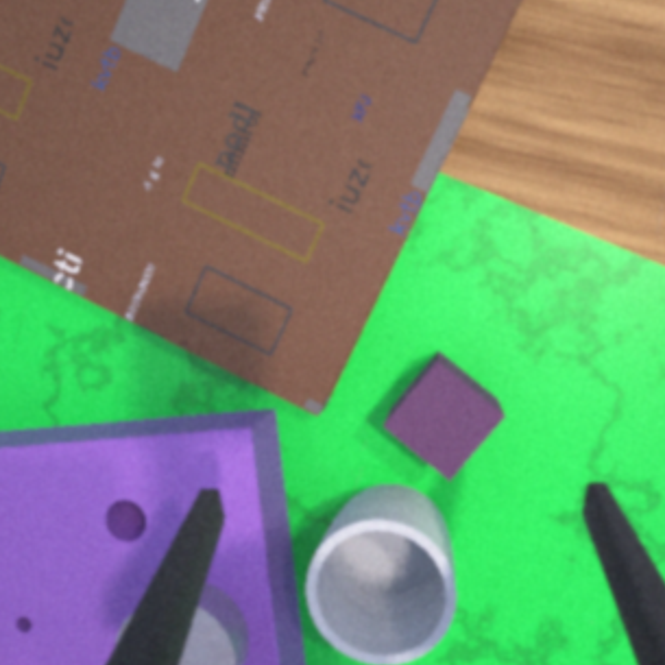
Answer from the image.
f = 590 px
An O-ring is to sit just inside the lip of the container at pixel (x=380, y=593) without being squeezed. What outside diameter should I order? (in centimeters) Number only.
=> 4.0
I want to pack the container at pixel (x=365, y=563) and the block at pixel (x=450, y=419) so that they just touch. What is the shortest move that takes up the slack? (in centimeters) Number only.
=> 1.5
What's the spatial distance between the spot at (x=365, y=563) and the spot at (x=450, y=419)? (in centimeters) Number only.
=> 7.1
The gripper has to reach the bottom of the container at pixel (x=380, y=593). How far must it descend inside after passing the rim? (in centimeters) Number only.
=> 3.4
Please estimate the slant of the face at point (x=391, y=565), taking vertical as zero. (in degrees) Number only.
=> 90
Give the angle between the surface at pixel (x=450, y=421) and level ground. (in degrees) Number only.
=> 0
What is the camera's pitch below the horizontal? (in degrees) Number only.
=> 78
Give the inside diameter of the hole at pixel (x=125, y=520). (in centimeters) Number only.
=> 1.5
